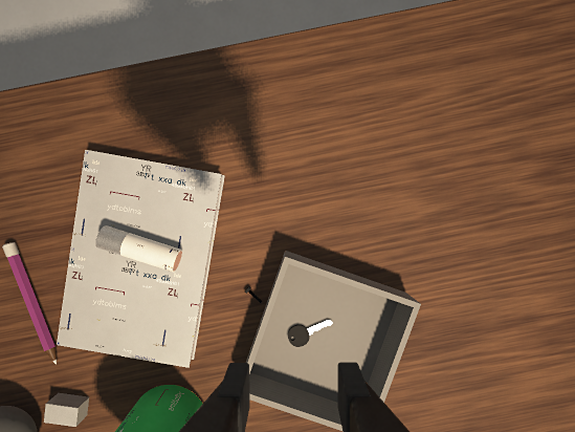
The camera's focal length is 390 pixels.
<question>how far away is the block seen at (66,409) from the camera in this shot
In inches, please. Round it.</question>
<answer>14 inches.</answer>
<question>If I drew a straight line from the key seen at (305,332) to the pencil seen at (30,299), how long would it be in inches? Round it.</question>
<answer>10 inches.</answer>
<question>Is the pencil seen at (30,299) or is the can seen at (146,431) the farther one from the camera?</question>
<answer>The pencil.</answer>
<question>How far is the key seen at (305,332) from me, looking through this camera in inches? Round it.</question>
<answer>14 inches.</answer>
